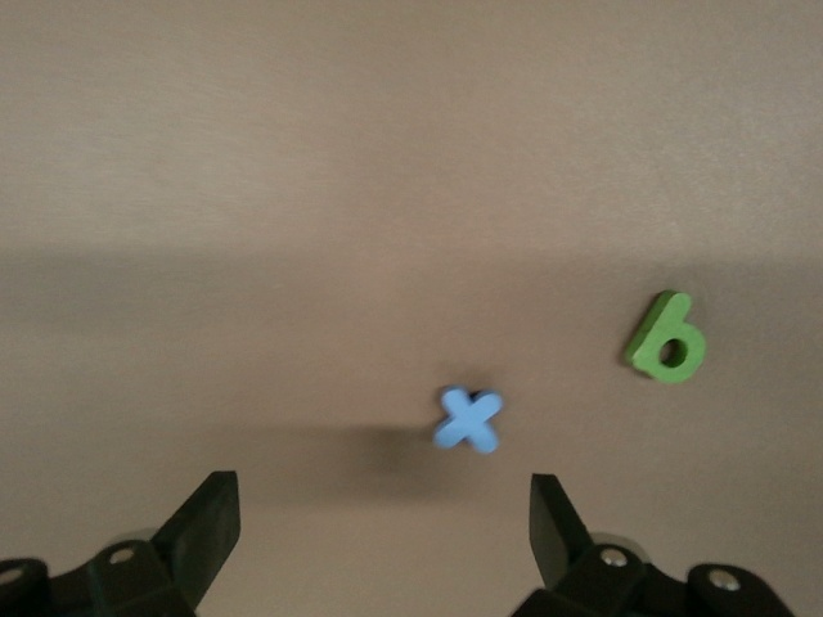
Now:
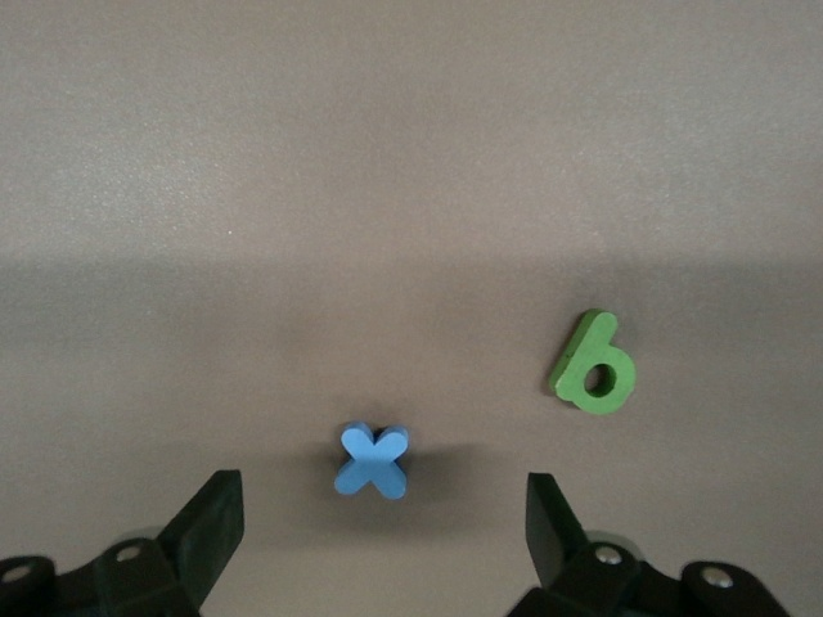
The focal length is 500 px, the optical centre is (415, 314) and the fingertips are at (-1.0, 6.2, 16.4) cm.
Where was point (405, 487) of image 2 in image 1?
[497, 442]
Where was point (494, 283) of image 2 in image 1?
[579, 265]
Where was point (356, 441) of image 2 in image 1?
[455, 402]
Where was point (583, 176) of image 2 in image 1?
[664, 172]
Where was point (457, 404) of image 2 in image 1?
[543, 371]
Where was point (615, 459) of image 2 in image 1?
[681, 425]
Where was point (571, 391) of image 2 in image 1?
[646, 362]
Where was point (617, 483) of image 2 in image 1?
[683, 447]
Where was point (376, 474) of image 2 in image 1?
[471, 431]
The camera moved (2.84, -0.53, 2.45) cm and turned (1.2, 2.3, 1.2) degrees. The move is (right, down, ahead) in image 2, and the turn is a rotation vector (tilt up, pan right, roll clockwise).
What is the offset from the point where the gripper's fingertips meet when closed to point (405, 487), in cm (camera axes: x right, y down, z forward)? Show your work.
Match in image 1: (497, 442)
Lens distortion: small
Without the rotation = (497, 442) rotated by (-1.2, -2.3, -1.2) degrees = (480, 451)
Disparity in x = 480 - 405 = 75 px
Pixels from centre = 480 - 415 = 65 px
Depth = (focal length * move right - pixels from centre * move ahead) / disparity = (500 * 2.84 - 65 * 2.45) / 75 = (1420 - 159.25) / 75 = 1260.75 / 75 = 16.8 cm
Right of the camera = (x - centre x) * depth / focal length = (405 - 415) * 16.8 / 500 = -0.3 cm
Down from the camera = (y - centre y) * depth / focal length = (487 - 314) * 16.8 / 500 = 5.8 cm
Offset = (right, down, depth) - fingertips = (-0.3, 5.8, 16.8) - (-1.0, 6.2, 16.4) = (0.7, -0.4, 0.4) cm
If I closed now, would that point be between the fingertips? yes
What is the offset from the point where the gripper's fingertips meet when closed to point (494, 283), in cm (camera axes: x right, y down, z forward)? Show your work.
Match in image 1: (579, 265)
Lens distortion: small
Without the rotation = (579, 265) rotated by (-1.2, -2.3, -1.2) degrees = (556, 273)
Disparity in x = 556 - 494 = 62 px
Pixels from centre = 556 - 415 = 141 px
Depth = (focal length * move right - pixels from centre * move ahead) / disparity = (500 * 2.84 - 141 * 2.45) / 62 = (1420 - 345.45) / 62 = 1074.55 / 62 = 17.3 cm
Right of the camera = (x - centre x) * depth / focal length = (494 - 415) * 17.3 / 500 = 2.7 cm
Down from the camera = (y - centre y) * depth / focal length = (283 - 314) * 17.3 / 500 = -1.1 cm
Offset = (right, down, depth) - fingertips = (2.7, -1.1, 17.3) - (-1.0, 6.2, 16.4) = (3.7, -7.3, 0.9) cm
If I closed now, would that point be between the fingertips? no
